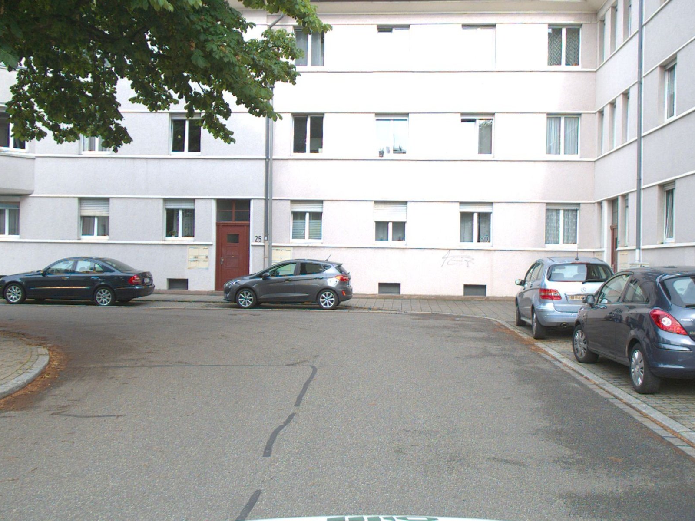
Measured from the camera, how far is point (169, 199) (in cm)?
2562

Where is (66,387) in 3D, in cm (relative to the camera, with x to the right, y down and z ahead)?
(-346, 148, 863)

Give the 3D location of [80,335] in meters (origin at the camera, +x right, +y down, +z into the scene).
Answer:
(-5.28, 1.42, 13.83)

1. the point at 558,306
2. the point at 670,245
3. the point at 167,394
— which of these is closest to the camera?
the point at 167,394

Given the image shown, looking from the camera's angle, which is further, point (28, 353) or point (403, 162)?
point (403, 162)

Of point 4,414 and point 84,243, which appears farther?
point 84,243

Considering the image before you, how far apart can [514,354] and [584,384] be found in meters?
2.78

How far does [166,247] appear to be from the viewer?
25.6 meters

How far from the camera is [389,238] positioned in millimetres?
25246

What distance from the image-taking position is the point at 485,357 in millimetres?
11052

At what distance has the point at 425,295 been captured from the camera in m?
25.0

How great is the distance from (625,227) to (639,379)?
14.2 meters

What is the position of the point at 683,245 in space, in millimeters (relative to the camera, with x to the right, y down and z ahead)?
(8089, -353, 16915)

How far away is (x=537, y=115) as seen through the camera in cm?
2470

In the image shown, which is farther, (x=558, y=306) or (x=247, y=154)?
(x=247, y=154)

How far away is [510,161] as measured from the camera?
24.8 metres

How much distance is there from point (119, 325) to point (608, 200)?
16030mm

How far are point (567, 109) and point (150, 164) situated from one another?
15043 mm

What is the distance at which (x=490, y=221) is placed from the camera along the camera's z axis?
2526 cm

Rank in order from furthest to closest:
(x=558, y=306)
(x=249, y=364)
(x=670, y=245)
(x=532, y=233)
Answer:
(x=532, y=233) → (x=670, y=245) → (x=558, y=306) → (x=249, y=364)

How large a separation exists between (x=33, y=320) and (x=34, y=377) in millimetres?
8508

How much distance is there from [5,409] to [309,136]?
1912 centimetres

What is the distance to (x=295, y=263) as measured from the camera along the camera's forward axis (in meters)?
21.4
